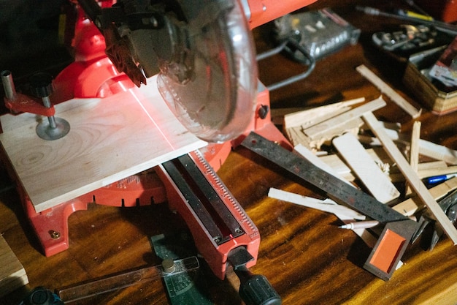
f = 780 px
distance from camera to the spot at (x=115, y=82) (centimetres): 117.9
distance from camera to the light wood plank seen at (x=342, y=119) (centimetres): 129.5
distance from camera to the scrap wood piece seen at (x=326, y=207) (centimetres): 118.6
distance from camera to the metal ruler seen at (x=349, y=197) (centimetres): 118.3
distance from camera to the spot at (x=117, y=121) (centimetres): 114.8
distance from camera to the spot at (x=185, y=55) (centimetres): 96.7
